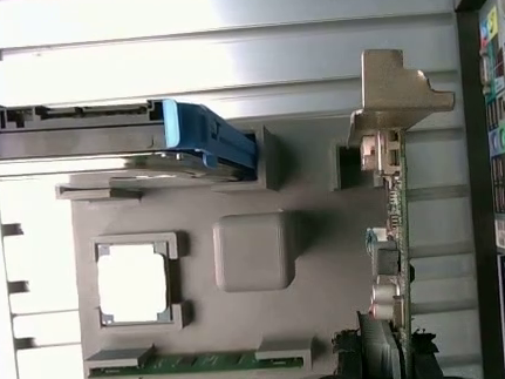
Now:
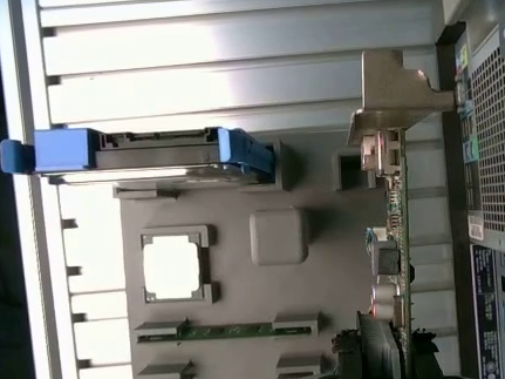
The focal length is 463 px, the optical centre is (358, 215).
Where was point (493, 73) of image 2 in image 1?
out of view
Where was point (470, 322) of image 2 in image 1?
[497, 348]
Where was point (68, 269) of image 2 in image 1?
[10, 284]
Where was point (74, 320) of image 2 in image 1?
[17, 347]
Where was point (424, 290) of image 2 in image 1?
[441, 310]
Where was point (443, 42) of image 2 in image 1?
[465, 8]
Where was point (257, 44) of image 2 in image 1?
[239, 11]
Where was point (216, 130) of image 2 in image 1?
[161, 103]
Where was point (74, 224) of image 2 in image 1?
[18, 230]
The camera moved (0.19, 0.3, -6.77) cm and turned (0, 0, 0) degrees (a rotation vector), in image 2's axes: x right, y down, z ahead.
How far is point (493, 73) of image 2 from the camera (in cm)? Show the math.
Match in image 1: out of view, so can't triangulate
Depth ≈ 28.1 cm
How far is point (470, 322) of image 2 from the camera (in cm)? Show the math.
Match in image 1: (497, 348)
Lens distortion: small
With the camera's turn undone = (497, 348) rotated by (0, 0, 0) degrees = (497, 348)
Shift in x = 497 − 470 = 27 px
Pixels from centre = 497 − 358 = 139 px
Depth = (focal length × move right − pixels from centre × move ahead) ÷ shift = (463 × 0.19 − 139 × (-6.77)) ÷ 27 = (87.97 − (-941.03)) ÷ 27 = 1029 ÷ 27 = 38.1 cm
